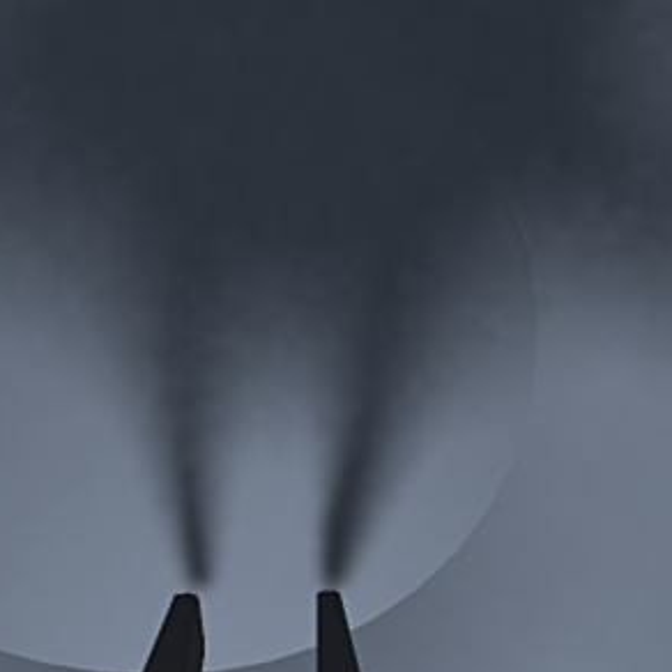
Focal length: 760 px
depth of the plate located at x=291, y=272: 3.9 in
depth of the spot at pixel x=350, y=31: 3.4 in
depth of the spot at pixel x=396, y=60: 3.5 in
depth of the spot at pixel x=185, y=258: 3.8 in
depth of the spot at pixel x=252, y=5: 3.3 in
